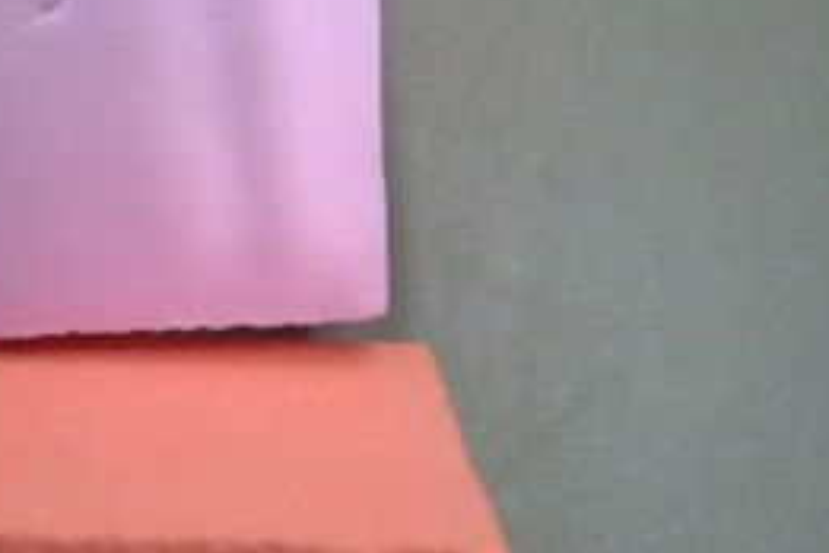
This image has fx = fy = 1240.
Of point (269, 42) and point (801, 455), point (801, 455) is lower.
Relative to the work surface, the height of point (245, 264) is 6.0 cm.
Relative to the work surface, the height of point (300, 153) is 6.0 cm.
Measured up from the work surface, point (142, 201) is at 6.1 cm.
